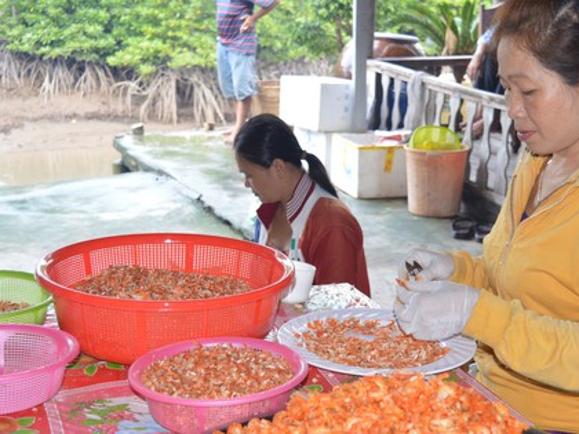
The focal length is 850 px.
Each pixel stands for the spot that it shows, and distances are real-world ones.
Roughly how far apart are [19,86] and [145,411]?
565 inches

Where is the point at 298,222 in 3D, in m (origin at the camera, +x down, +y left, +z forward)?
(0.02, -0.03, 3.14)

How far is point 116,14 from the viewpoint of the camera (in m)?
16.0

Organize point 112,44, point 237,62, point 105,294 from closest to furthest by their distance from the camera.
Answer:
point 105,294 < point 237,62 < point 112,44

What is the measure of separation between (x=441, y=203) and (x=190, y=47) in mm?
10388

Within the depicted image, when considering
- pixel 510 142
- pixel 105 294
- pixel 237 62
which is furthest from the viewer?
pixel 237 62

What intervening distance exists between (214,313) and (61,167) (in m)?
11.7

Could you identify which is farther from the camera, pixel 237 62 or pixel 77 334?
pixel 237 62

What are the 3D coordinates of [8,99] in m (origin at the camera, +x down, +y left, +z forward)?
(-2.04, 4.89, 15.02)

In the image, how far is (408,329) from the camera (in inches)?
69.2

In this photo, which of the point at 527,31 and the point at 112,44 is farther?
the point at 112,44

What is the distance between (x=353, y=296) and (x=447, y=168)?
394 cm

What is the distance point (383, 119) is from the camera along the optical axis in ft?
26.9

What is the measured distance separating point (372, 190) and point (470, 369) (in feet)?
15.3

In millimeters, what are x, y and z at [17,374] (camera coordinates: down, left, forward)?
(292, 505, 1597)

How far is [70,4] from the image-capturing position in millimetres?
16072

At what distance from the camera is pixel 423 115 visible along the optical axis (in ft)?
24.2

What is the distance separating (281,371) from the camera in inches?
65.9

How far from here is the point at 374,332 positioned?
2.05 m

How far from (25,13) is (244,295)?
14844 mm

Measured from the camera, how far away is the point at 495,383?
211 cm

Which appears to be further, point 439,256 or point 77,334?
point 439,256

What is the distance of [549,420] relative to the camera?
1.97 m
